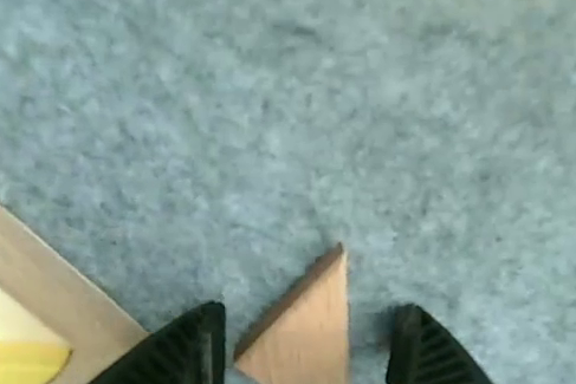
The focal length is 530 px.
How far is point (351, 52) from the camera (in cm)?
9.7
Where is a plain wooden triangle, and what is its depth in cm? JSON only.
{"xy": [310, 343], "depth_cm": 11.0}
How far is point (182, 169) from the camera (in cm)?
10.6
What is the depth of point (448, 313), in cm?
11.7
